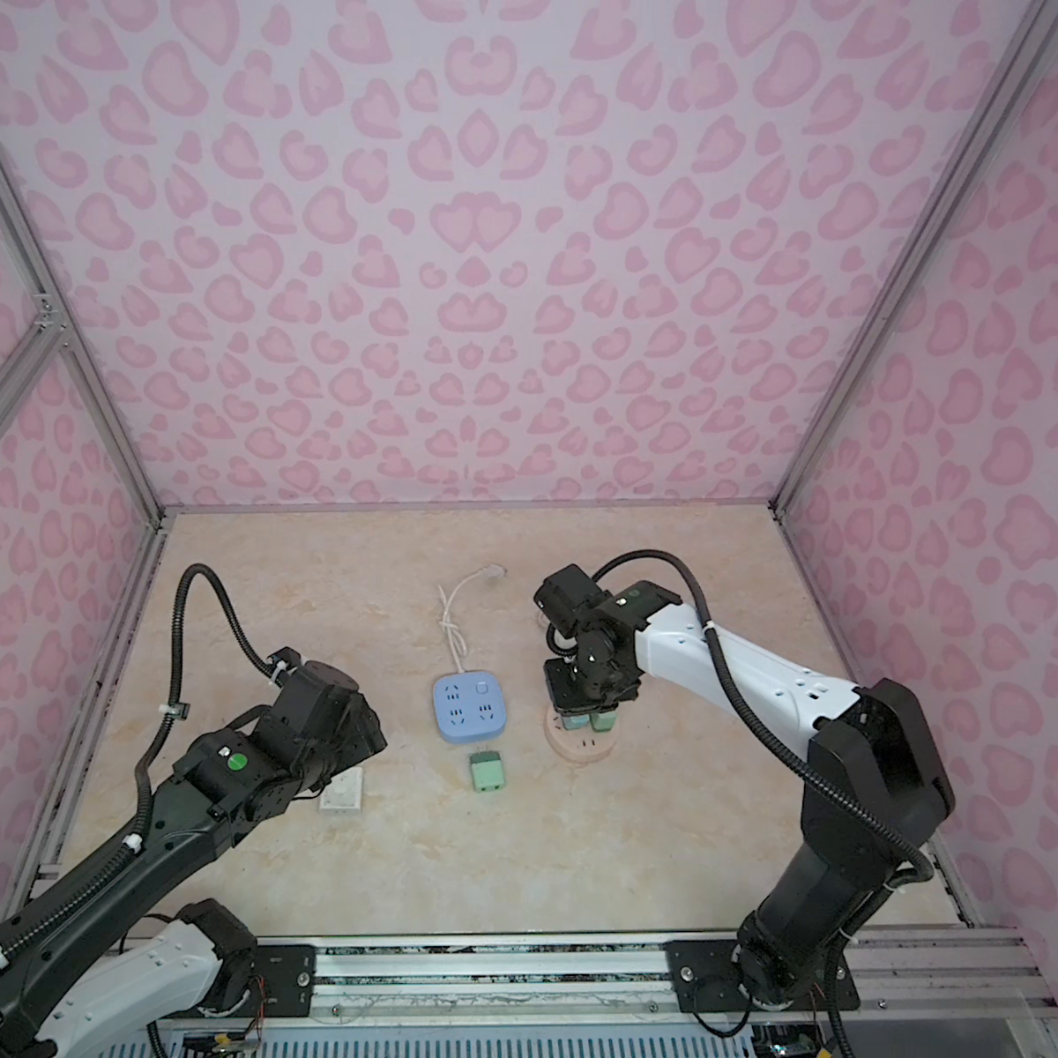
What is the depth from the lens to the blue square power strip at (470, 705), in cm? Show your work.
Real size ≈ 9.6 cm
Edges: (465, 672), (476, 738)
Size in pixels = √((476 - 465)² + (738 - 672)²) = 67 px
Focal length ≈ 660 px
Distance = focal length × real size / size in pixels = 660 × 9.6 / 67 = 94.6 cm
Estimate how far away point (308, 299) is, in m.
0.962
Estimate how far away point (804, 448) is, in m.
1.156
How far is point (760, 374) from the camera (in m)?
1.057
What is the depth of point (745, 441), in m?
1.162
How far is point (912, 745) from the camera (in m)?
0.475
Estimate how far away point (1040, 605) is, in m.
0.753
